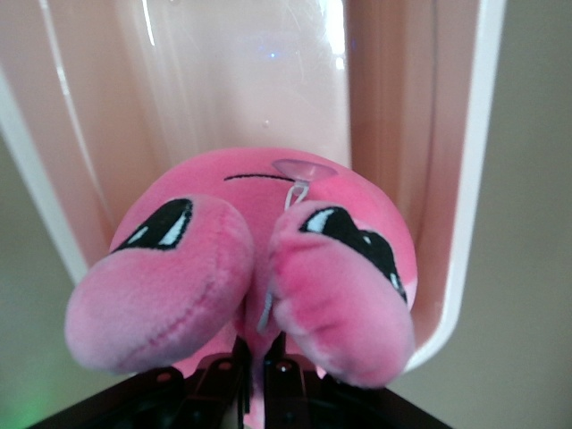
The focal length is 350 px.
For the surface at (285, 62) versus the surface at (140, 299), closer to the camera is the surface at (140, 299).
